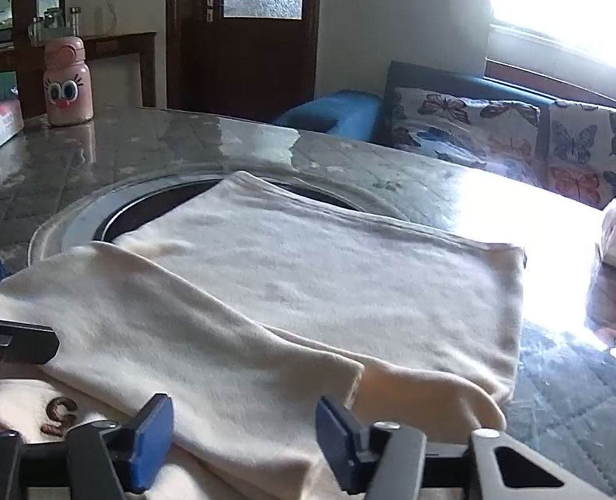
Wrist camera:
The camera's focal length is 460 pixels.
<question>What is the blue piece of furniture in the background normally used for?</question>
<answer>It is a sofa, normally used for sitting and relaxing.</answer>
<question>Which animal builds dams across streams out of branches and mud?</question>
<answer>Beavers build dams out of branches and mud.</answer>
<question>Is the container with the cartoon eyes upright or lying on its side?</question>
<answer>It is standing upright.</answer>
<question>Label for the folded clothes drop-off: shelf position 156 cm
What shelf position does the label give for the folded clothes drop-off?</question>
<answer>156 cm</answer>
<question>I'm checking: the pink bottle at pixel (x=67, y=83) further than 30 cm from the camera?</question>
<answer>yes</answer>
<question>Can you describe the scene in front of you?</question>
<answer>I see a cream garment spread out on a shiny grey table, with my gripper's fingers at the bottom of the view. A pink bottle with a cartoon face stands toward the back left of the table. Behind the table there is a dark wooden door and a blue sofa with butterfly-patterned cushions.</answer>
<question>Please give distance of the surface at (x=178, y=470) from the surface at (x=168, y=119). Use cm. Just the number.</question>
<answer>65.2</answer>
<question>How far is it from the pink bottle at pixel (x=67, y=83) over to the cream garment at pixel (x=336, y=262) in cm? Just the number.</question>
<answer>58.2</answer>
